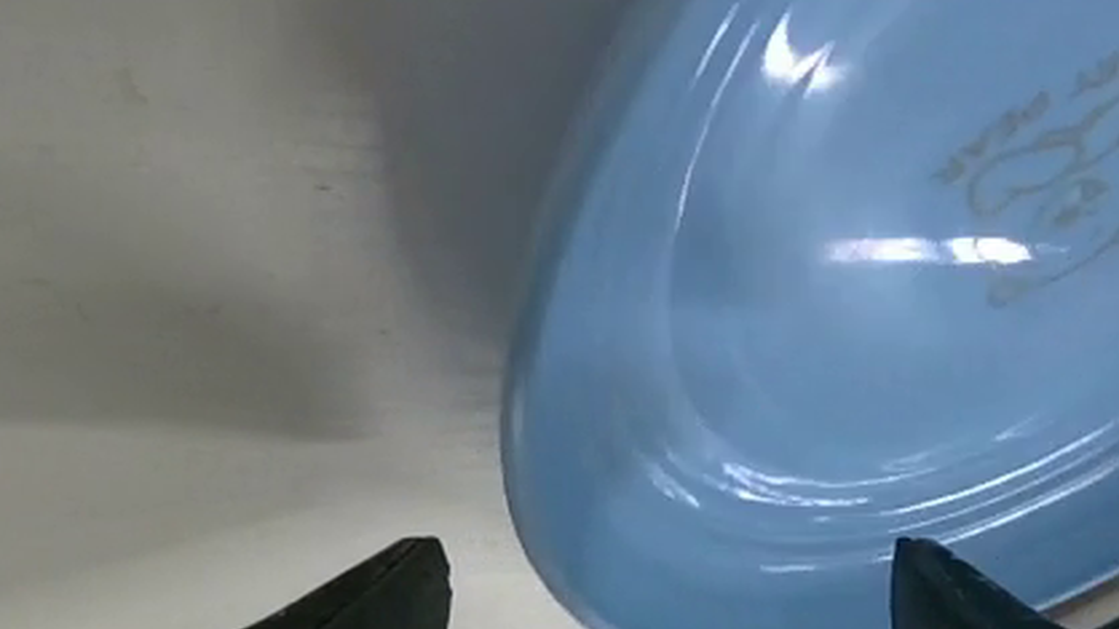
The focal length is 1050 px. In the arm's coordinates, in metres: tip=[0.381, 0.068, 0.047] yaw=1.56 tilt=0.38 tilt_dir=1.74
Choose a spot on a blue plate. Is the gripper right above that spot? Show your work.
Blue plate: at (1045, 148)
Going straight down, the gripper lands at: (621, 472)
Offset right in the image ≈ 0.073 m
Offset up in the image ≈ 0.035 m
Image right, in the arm's axes = (cos(yaw), sin(yaw)) = (cos(1.56), sin(1.56)) = (0.011, 1.000)
Image up, in the arm's axes = (-sin(yaw), cos(yaw)) = (-1.000, 0.011)
Move = offset right * image right + offset up * image up = 0.073 * (0.011, 1.000) + 0.035 * (-1.000, 0.011) = (-0.034, 0.073) m
Target = tip + move = (0.381, 0.068) + (-0.034, 0.073) = (0.347, 0.141) m
Length of the move = sqrt((-0.034)^2 + 0.073^2) = 0.081 m
Lined up (within 0.02 m)? 0.081 >= 0.02, so no
